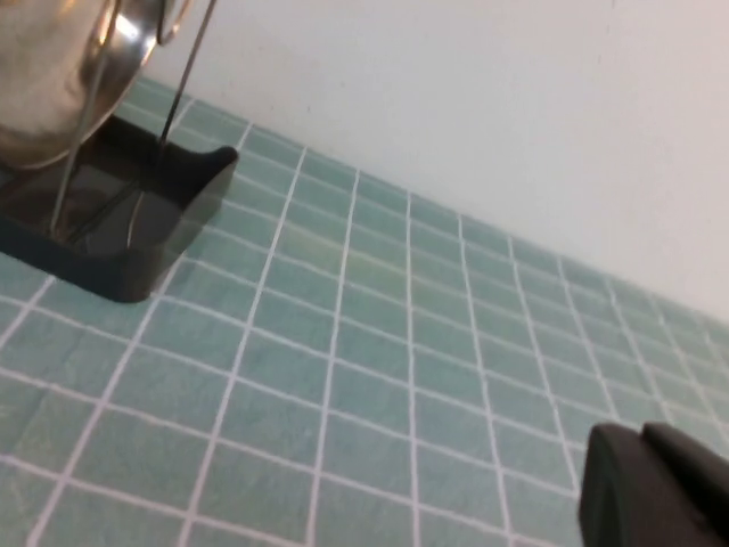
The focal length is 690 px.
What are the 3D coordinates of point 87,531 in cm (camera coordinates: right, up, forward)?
(-9.4, -8.3, 23.9)

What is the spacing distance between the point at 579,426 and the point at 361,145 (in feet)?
0.919

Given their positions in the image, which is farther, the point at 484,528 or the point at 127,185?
the point at 127,185

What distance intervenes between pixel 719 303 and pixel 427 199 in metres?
0.283

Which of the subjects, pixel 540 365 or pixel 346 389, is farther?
pixel 540 365

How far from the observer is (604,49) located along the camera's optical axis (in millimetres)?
510

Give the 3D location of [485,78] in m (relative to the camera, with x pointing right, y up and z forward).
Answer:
(0.094, 0.160, 0.527)

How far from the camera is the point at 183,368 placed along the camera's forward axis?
0.315 meters

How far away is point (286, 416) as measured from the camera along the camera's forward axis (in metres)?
0.318

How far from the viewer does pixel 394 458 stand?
1.069 feet

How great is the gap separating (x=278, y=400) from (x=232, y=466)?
0.047 metres

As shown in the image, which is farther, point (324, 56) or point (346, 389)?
point (324, 56)

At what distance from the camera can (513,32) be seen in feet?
1.663

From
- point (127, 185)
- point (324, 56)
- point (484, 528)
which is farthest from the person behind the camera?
point (324, 56)

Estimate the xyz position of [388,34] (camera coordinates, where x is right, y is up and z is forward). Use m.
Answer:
(0.020, 0.188, 0.515)

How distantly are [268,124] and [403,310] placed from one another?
0.218m

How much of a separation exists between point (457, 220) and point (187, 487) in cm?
35.7

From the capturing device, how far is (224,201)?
0.442 metres

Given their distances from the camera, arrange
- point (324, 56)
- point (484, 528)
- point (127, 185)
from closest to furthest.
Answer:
1. point (484, 528)
2. point (127, 185)
3. point (324, 56)

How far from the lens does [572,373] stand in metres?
0.457

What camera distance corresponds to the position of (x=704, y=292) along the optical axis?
2.027 ft

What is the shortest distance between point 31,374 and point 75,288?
0.058m

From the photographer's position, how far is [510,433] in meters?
0.379
